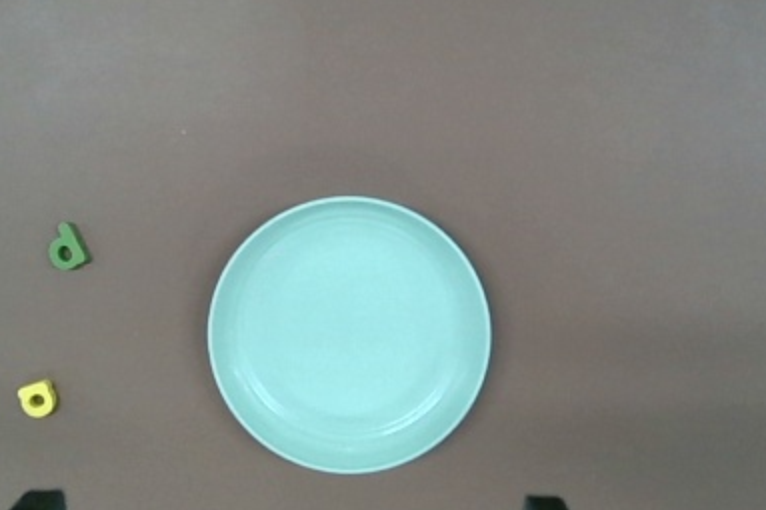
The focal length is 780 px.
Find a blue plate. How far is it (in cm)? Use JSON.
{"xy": [351, 313], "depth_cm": 56.2}
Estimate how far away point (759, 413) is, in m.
0.562
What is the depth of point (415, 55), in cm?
54.6
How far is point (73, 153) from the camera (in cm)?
56.2
